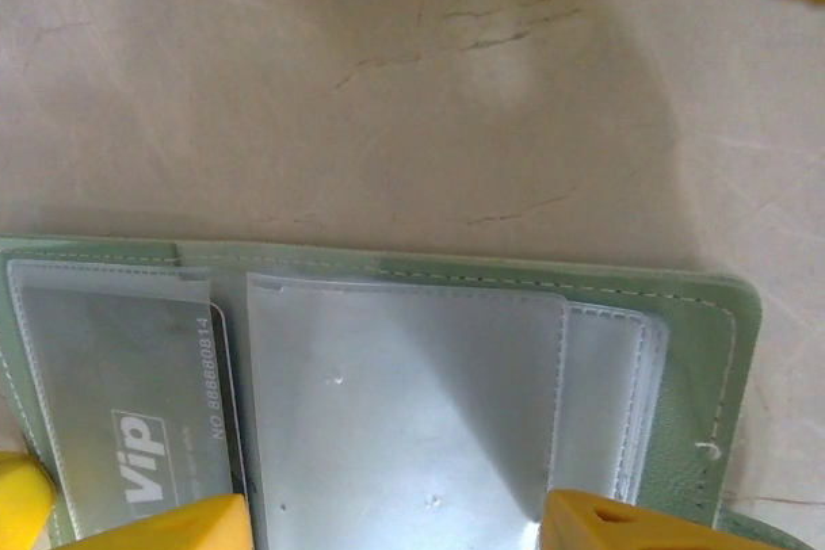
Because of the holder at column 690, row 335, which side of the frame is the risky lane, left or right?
Right.

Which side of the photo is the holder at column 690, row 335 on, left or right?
Right.

